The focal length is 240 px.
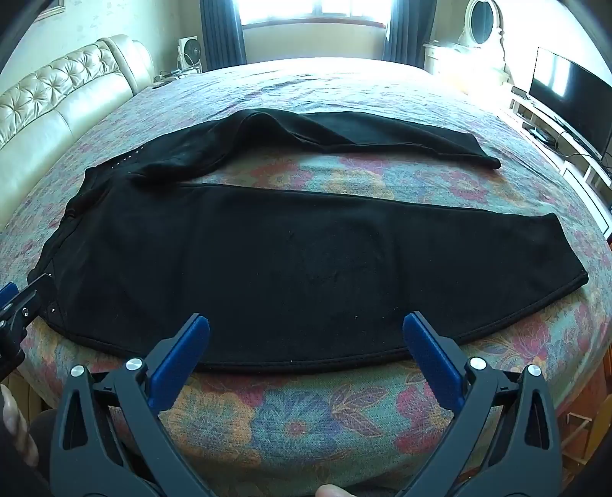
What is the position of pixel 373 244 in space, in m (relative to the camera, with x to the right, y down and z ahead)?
(0.061, -0.005, 0.205)

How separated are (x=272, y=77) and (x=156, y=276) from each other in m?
0.87

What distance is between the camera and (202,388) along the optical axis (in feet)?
0.45

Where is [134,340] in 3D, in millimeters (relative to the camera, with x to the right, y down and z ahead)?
(-147, 78, 150)

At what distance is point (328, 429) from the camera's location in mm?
118

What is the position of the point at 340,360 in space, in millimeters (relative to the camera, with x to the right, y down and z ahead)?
(23, 75, 145)

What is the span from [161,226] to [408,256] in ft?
0.83

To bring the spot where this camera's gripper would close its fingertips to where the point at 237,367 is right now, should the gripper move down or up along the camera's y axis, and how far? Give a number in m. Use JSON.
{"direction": "down", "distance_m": 0.045}

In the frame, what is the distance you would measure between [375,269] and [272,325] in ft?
0.31

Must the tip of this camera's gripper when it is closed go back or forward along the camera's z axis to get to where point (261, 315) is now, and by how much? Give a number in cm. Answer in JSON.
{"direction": "forward", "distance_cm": 4.0}

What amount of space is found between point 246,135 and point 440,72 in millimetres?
2837

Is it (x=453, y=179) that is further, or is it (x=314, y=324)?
(x=453, y=179)

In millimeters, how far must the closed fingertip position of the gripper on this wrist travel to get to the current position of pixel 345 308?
50

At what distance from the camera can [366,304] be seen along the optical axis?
171 mm

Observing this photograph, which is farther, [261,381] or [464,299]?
[464,299]

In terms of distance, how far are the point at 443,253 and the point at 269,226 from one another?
168 millimetres

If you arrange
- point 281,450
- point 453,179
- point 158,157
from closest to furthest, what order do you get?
point 281,450 < point 453,179 < point 158,157

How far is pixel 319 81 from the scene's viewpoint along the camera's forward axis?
0.64m

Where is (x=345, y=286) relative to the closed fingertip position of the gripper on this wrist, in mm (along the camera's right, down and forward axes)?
(30, -7, 52)

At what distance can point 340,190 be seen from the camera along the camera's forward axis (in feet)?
0.85

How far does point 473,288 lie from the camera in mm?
171

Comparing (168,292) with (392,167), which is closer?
(168,292)

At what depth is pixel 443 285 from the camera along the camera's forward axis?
17.5 cm

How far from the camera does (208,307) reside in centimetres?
17.3

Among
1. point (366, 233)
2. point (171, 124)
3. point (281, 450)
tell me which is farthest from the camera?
point (171, 124)

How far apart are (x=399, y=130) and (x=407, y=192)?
6.10 inches

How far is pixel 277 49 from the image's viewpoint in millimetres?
2142
